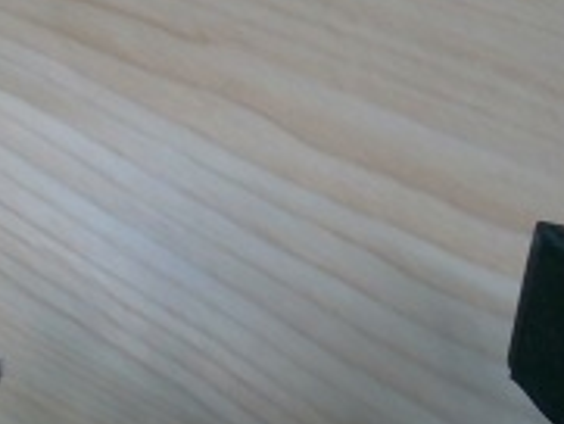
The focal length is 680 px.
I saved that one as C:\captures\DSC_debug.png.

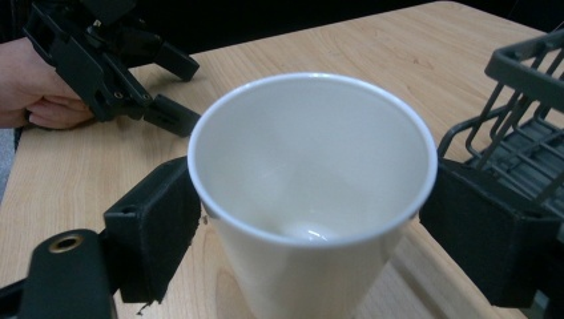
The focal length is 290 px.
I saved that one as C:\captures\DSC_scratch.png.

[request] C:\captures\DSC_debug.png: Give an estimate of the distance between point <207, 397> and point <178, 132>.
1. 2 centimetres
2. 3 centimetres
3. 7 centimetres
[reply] 3. 7 centimetres
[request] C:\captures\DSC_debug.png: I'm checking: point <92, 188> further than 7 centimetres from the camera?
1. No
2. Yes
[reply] 2. Yes
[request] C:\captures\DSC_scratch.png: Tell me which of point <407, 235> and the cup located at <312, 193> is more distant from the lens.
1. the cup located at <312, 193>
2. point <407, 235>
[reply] 2. point <407, 235>
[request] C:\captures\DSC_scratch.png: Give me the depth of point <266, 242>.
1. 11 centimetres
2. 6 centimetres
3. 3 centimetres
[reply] 2. 6 centimetres
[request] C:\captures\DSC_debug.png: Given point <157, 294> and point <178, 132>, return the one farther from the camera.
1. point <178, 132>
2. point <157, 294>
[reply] 1. point <178, 132>
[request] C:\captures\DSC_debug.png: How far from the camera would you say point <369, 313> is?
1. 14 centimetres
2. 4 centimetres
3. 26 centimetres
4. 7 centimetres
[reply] 1. 14 centimetres
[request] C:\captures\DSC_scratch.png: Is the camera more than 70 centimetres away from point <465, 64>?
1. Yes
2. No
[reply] 2. No
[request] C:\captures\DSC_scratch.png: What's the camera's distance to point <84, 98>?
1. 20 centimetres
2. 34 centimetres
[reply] 1. 20 centimetres
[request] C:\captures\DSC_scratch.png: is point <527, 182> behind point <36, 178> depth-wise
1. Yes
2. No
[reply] 2. No
